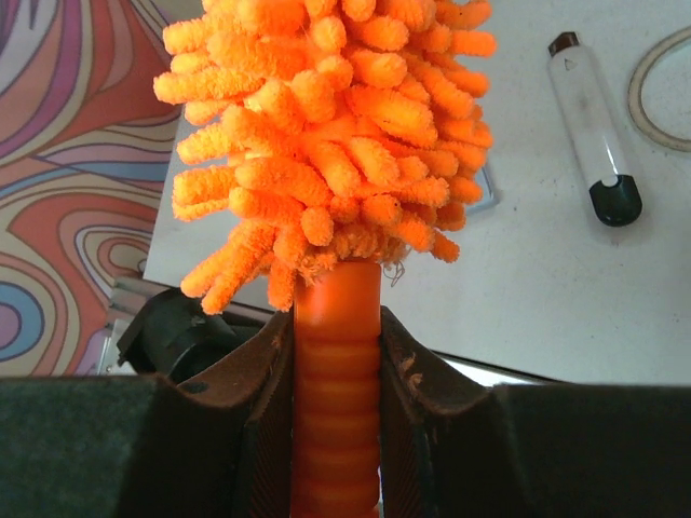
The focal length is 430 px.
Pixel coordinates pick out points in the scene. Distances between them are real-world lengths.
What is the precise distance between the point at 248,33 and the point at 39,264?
1.886 feet

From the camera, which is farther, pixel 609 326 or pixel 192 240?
pixel 192 240

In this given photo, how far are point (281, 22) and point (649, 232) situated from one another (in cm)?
29.9

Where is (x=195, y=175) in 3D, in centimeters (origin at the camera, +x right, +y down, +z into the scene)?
(-3.5, -2.1, 10.0)

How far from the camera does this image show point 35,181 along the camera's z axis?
1.715ft

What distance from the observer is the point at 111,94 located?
586mm

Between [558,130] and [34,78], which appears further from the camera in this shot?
[34,78]

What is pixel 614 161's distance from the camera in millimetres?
295

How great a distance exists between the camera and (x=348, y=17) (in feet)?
0.324

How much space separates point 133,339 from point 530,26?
414 mm

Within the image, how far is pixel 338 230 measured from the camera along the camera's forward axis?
104 millimetres

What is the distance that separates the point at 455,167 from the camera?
110 mm

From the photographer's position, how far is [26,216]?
519 millimetres

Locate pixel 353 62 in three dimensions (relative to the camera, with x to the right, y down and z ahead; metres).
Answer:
(0.002, -0.047, 0.098)

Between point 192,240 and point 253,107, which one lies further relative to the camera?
point 192,240

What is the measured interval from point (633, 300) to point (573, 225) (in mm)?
66

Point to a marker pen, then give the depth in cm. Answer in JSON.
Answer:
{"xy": [592, 130], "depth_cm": 30.7}

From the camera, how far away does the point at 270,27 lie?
0.306 feet

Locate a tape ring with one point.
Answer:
(665, 91)
